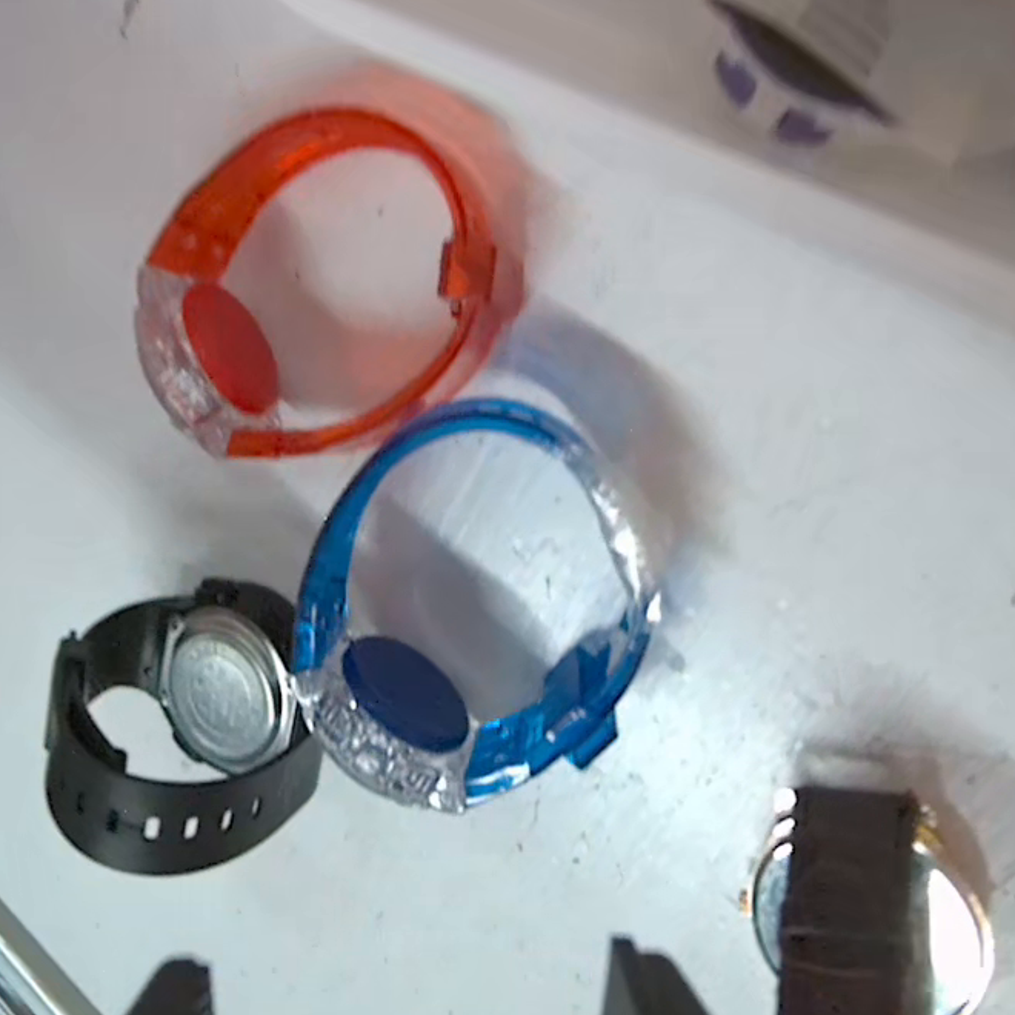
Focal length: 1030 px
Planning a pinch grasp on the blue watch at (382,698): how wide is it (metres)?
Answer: 0.067 metres.
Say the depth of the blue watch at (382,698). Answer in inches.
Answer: 8.1 inches.
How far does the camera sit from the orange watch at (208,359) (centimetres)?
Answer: 21.3 centimetres.
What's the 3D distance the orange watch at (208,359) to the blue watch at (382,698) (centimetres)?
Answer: 7.3 centimetres.
